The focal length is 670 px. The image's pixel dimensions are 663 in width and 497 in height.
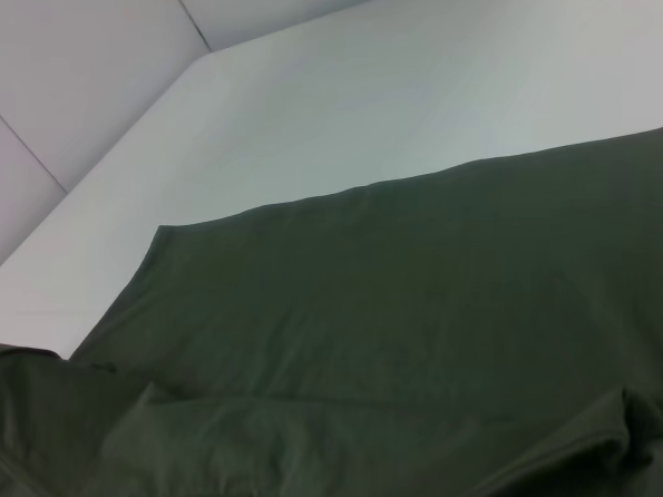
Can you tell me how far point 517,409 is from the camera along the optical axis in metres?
0.346

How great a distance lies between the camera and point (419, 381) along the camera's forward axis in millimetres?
392

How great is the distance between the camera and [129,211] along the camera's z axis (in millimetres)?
811

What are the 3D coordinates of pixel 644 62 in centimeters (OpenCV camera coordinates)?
(24.5, -14.5, 53.1)

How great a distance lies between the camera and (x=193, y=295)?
0.590 meters

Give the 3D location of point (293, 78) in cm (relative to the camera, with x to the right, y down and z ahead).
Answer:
(-4.9, -22.3, 88.9)

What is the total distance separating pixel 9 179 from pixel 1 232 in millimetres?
71

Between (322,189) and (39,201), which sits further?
(39,201)

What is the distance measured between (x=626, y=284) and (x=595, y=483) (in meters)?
0.123

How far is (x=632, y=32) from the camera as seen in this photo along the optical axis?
574 millimetres

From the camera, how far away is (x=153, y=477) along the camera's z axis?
1.452 ft

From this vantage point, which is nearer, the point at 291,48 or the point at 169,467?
the point at 169,467

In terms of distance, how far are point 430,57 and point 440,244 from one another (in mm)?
328

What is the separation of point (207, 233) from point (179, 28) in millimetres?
597

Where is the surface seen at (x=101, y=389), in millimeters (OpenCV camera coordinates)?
(-181, 112, 540)

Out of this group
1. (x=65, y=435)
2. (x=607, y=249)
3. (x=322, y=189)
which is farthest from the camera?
(x=322, y=189)

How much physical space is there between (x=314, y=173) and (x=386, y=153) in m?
0.078

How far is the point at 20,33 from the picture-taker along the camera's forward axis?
92.1 centimetres

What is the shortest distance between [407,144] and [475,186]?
12.0 cm

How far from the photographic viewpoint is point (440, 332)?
0.413 m

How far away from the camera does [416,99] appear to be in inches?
26.50

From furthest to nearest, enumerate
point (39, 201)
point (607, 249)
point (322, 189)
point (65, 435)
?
point (39, 201), point (322, 189), point (65, 435), point (607, 249)

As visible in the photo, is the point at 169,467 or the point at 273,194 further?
the point at 273,194
